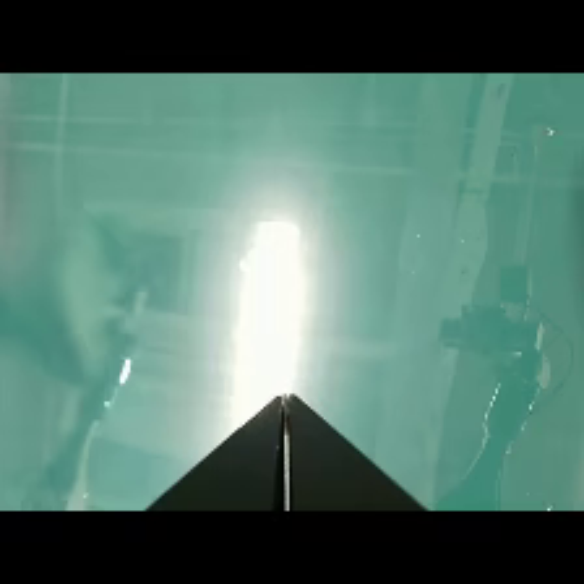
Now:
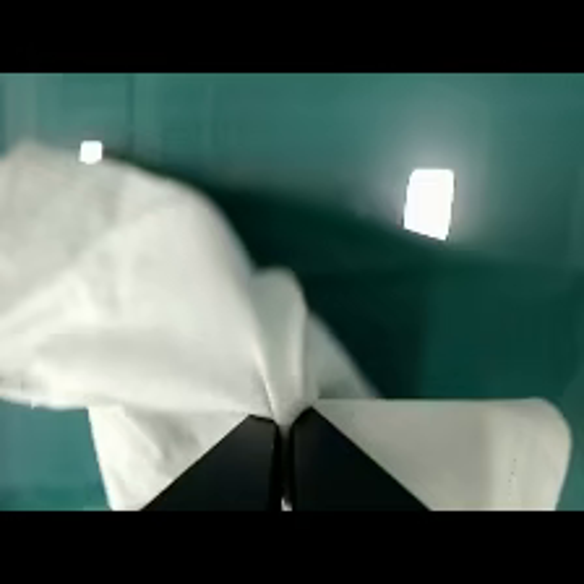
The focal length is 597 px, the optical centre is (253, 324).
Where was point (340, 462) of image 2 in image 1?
on the gripper
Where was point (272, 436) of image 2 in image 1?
on the gripper
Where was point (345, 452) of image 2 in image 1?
on the gripper
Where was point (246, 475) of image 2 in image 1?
on the gripper
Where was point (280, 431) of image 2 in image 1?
on the gripper
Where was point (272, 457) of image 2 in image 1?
on the gripper
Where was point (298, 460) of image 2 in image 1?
on the gripper
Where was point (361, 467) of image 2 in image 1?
on the gripper
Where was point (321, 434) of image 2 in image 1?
on the gripper
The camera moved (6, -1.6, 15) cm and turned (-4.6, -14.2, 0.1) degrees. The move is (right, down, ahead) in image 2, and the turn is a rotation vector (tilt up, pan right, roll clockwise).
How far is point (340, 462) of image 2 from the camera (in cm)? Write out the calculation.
In image 1: it moves with the camera, so can't triangulate
Depth by eye ~ 12.3 cm
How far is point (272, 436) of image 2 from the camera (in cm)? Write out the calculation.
In image 1: it moves with the camera, so can't triangulate
Depth by eye ~ 13.7 cm
